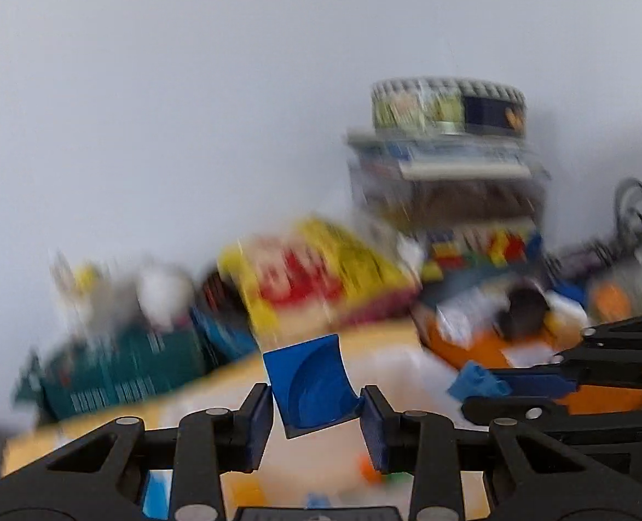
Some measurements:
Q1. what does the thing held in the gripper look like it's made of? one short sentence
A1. It looks like it's made of shiny plastic.

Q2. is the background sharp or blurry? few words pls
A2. Blurry, out of focus

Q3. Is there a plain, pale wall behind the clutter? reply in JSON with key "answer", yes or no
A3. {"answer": "yes"}

Q4. Who's closer to the camera, pixel <131, 426> or the glossy blue curved block seen at <313, 387>?
A4. pixel <131, 426>

